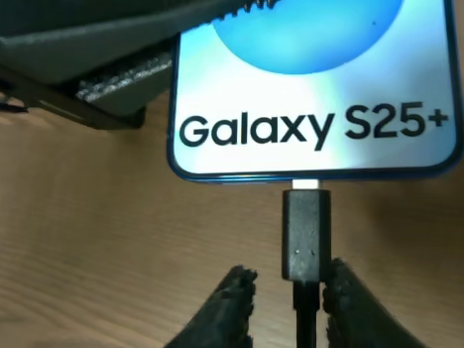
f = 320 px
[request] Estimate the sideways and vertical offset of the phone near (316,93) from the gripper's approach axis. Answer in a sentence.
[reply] In the tool frame, pointing the fingers straight at the phone near (316,93) calls for a shift of 9 mm to the right and 57 mm up.
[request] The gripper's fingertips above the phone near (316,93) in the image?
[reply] No.
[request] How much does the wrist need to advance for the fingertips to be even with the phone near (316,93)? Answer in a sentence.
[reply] Counting only the direction the gripper points, the phone near (316,93) is ahead of the jaw tips by 8 mm.
